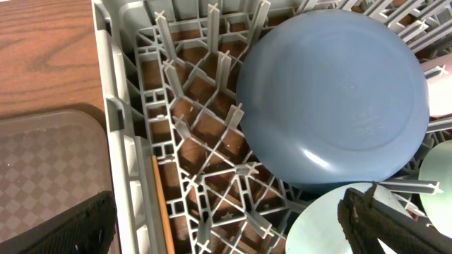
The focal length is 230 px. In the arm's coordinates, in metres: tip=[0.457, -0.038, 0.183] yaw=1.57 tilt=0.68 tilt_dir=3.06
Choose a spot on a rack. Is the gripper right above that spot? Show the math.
Rack: pixel (109, 106)
Going straight down, the gripper lands at: (214, 194)
Offset right in the picture ≈ -0.092 m
Offset up in the picture ≈ 0.074 m
Picture right, in the arm's axes = (cos(yaw), sin(yaw)) = (cos(1.57), sin(1.57)) = (0.001, 1.000)
Picture up, in the arm's axes = (-sin(yaw), cos(yaw)) = (-1.000, 0.001)
Move = offset right * picture right + offset up * picture up = -0.092 * (0.001, 1.000) + 0.074 * (-1.000, 0.001) = (-0.074, -0.092) m
Goal = tip + move = (0.457, -0.038) + (-0.074, -0.092) = (0.383, -0.130) m
Distance to move = sqrt((-0.074)^2 + (-0.092)^2) = 0.118 m
Lined up (within 0.02 m)? 0.118 >= 0.02, so no
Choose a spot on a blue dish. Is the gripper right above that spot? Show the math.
Blue dish: pixel (332, 99)
Going straight down, the gripper lands at: (214, 194)
Offset right in the picture ≈ 0.101 m
Offset up in the picture ≈ 0.084 m
Picture right, in the arm's axes = (cos(yaw), sin(yaw)) = (cos(1.57), sin(1.57)) = (0.001, 1.000)
Picture up, in the arm's axes = (-sin(yaw), cos(yaw)) = (-1.000, 0.001)
Move = offset right * picture right + offset up * picture up = 0.101 * (0.001, 1.000) + 0.084 * (-1.000, 0.001) = (-0.084, 0.101) m
Goal = tip + move = (0.457, -0.038) + (-0.084, 0.101) = (0.373, 0.063) m
Distance to move = sqrt((-0.084)^2 + 0.101^2) = 0.131 m
Lined up (within 0.02 m)? 0.131 >= 0.02, so no
